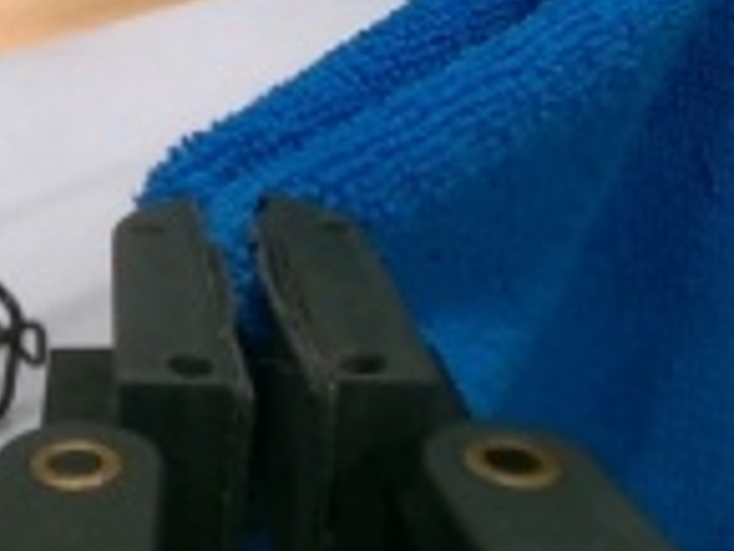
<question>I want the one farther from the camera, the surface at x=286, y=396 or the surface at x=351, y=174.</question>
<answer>The surface at x=351, y=174.</answer>
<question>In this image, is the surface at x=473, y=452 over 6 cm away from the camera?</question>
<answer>Yes.</answer>
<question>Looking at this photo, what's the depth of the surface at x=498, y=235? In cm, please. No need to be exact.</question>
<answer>Roughly 14 cm.</answer>
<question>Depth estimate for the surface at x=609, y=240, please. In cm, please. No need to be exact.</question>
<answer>Roughly 17 cm.</answer>
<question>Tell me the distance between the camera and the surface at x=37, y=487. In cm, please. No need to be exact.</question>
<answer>Roughly 7 cm.</answer>
